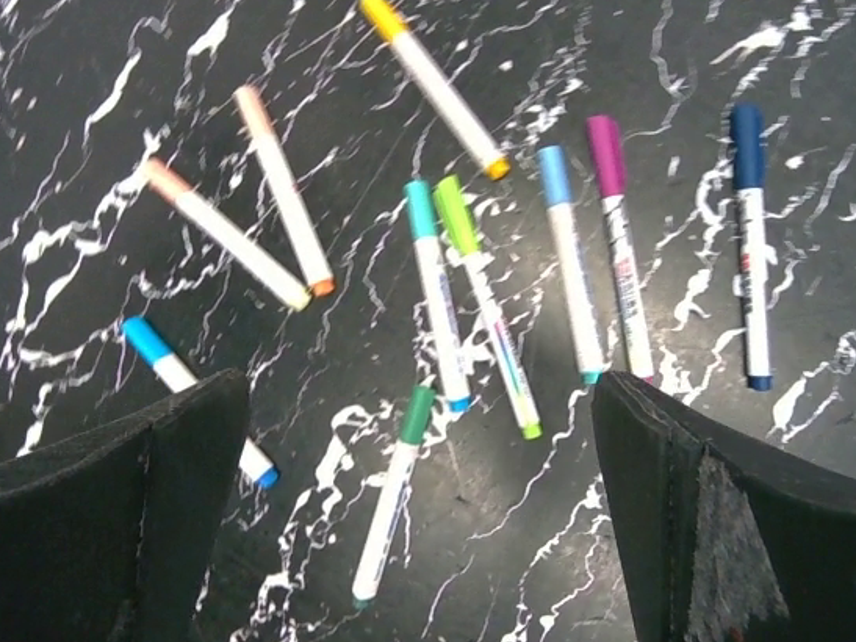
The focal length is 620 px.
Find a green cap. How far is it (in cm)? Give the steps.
Location: (449, 202)
Edge pixels: (443, 181), (469, 253)
Span in the image = √((469 - 443)² + (253 - 181)²) = 77 px
Real span ≈ 4.0 cm
Depth = focal length × real span / span in the image = 620 × 4.0 / 77 = 32.2 cm
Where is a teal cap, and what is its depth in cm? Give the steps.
Location: (418, 191)
Edge pixels: (415, 179), (426, 237)
Span in the image = √((426 - 415)² + (237 - 179)²) = 59 px
Real span ≈ 3.2 cm
Depth = focal length × real span / span in the image = 620 × 3.2 / 59 = 33.6 cm
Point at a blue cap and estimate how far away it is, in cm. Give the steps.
Location: (551, 157)
Edge pixels: (550, 146), (558, 202)
Span in the image = √((558 - 550)² + (202 - 146)²) = 57 px
Real span ≈ 2.9 cm
Depth = focal length × real span / span in the image = 620 × 2.9 / 57 = 31.5 cm
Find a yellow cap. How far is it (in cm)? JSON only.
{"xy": [387, 22], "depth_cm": 32.6}
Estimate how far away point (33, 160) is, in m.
0.362
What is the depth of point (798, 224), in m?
0.306
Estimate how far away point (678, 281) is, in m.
0.314
